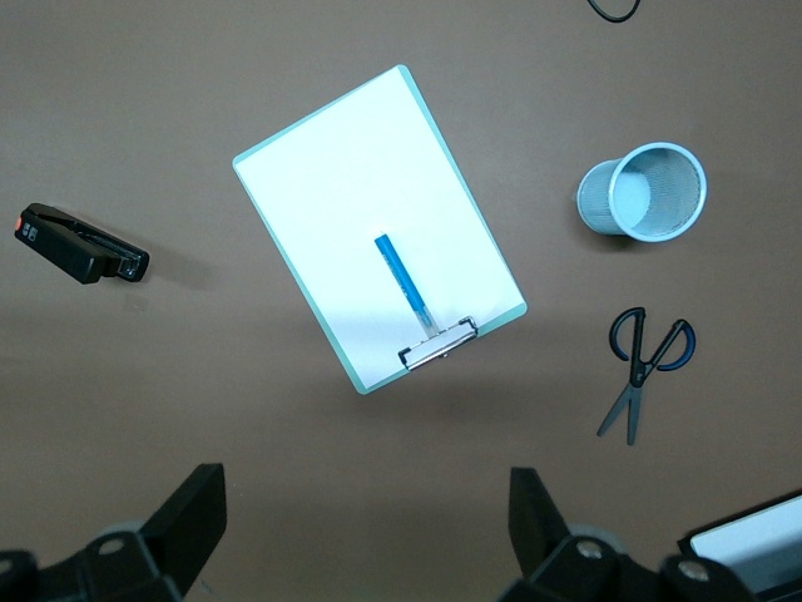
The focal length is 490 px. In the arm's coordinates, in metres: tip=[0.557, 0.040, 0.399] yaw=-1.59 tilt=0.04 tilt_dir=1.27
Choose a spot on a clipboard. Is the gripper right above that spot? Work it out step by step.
Clipboard: pixel (364, 172)
Where the gripper would land: (404, 318)
Gap right in the picture ≈ -0.043 m
Gap up in the picture ≈ 0.165 m
Picture right, in the arm's axes = (cos(yaw), sin(yaw)) = (cos(-1.59), sin(-1.59)) = (-0.019, -1.000)
Picture up, in the arm's axes = (-sin(yaw), cos(yaw)) = (1.000, -0.019)
Move = gap right × picture right + gap up × picture up = -0.043 × (-0.019, -1.000) + 0.165 × (1.000, -0.019) = (0.166, 0.040) m
Target = tip + move = (0.557, 0.040) + (0.166, 0.040) = (0.723, 0.080) m
Length of the move = √(0.166² + 0.040²) = 0.171 m
Lined up (within 0.02 m)? 0.171 ≥ 0.02, so no
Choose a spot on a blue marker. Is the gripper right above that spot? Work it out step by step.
Blue marker: pixel (385, 247)
Where the gripper would land: (404, 318)
Gap right in the picture ≈ -0.020 m
Gap up in the picture ≈ 0.081 m
Picture right, in the arm's axes = (cos(yaw), sin(yaw)) = (cos(-1.59), sin(-1.59)) = (-0.019, -1.000)
Picture up, in the arm's axes = (-sin(yaw), cos(yaw)) = (1.000, -0.019)
Move = gap right × picture right + gap up × picture up = -0.020 × (-0.019, -1.000) + 0.081 × (1.000, -0.019) = (0.081, 0.018) m
Target = tip + move = (0.557, 0.040) + (0.081, 0.018) = (0.638, 0.058) m
Length of the move = √(0.081² + 0.018²) = 0.083 m
Lined up (within 0.02 m)? 0.083 ≥ 0.02, so no
